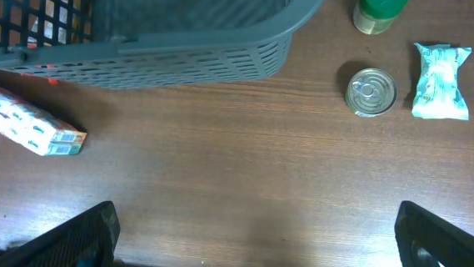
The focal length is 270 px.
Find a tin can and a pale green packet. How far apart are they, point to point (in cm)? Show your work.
Tin can: pixel (371, 93), depth ≈ 43.0 cm
Pale green packet: pixel (440, 82), depth ≈ 41.8 cm
Difference in the image plane ≈ 10.4 cm
Depth difference = 43.0 − 41.8 = 1.2 cm
Distance = √(difference in the image plane² + depth difference²) = √(10.4² + 1.2²) = 10.5 cm
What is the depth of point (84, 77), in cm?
36.5
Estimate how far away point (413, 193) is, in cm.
43.2
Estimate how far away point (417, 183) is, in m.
0.433
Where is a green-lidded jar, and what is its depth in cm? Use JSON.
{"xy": [378, 2], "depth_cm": 39.3}
